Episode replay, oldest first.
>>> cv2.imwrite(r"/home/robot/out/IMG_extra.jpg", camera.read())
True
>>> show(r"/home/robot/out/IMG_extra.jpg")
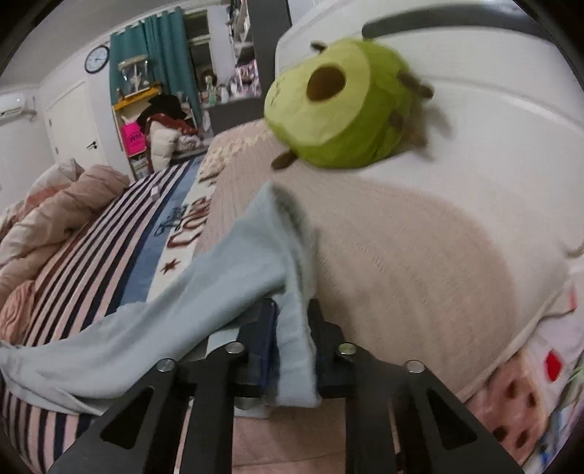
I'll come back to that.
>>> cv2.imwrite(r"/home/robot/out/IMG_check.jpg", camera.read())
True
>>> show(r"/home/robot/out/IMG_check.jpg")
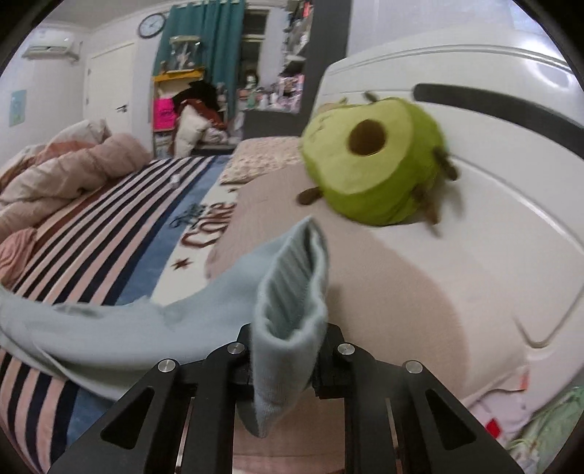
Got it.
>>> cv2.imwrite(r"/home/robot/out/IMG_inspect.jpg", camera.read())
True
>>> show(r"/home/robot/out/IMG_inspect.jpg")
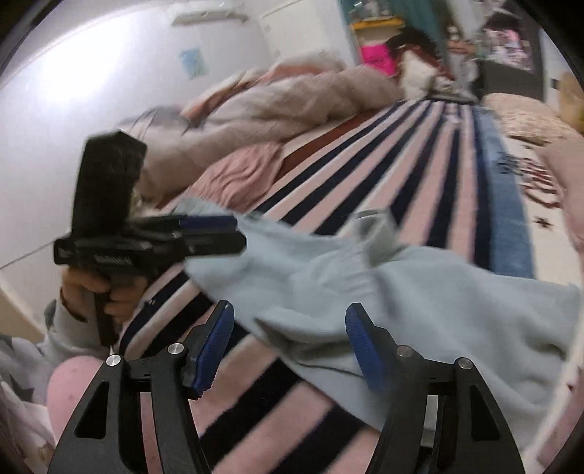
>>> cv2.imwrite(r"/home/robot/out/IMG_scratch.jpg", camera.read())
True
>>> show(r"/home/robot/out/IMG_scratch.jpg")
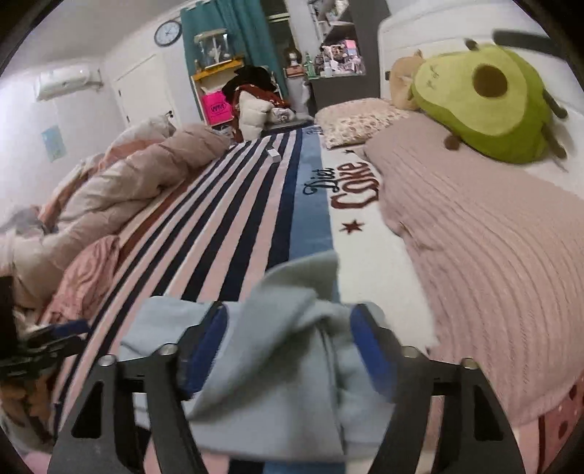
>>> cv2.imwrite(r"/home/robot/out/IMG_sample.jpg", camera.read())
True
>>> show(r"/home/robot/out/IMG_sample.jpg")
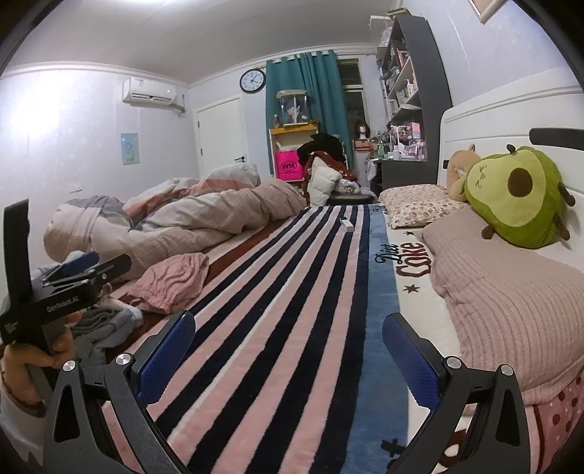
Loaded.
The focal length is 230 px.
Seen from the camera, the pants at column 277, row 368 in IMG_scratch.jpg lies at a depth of 15.6cm.
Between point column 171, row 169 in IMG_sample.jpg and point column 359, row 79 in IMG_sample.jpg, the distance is 302.5cm.
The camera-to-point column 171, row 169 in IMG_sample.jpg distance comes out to 286.4cm.
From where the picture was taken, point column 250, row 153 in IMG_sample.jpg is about 314.8cm away.
